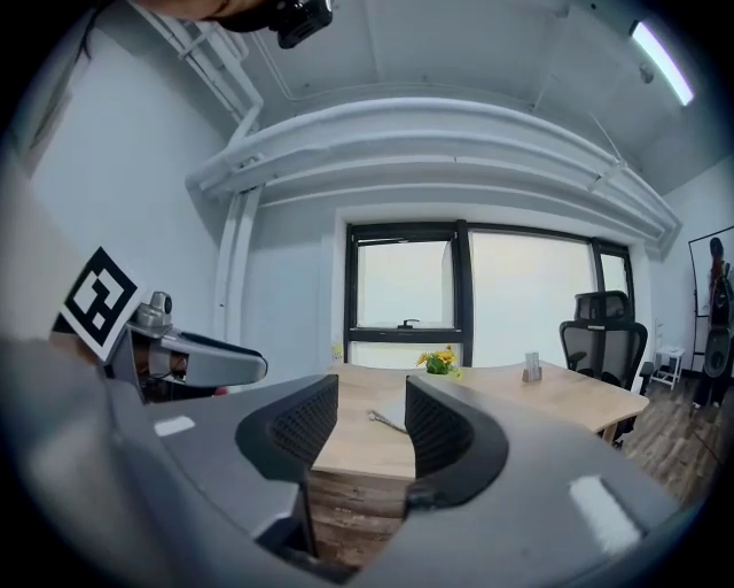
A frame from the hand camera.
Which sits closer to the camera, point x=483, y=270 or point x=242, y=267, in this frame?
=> point x=242, y=267
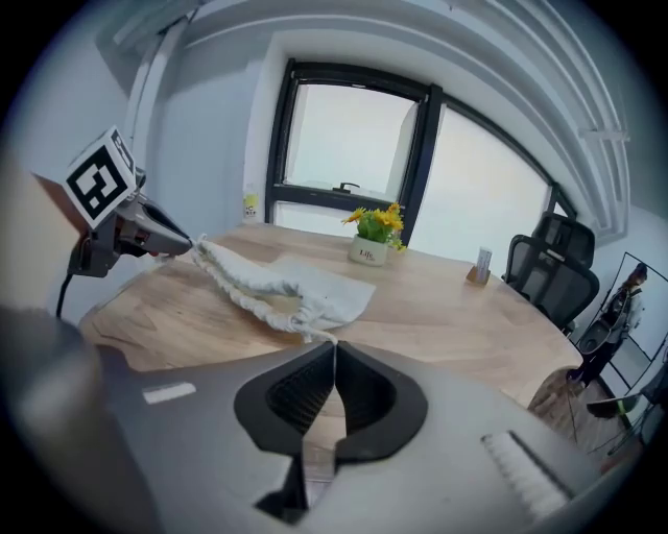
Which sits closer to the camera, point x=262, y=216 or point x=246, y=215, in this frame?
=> point x=246, y=215
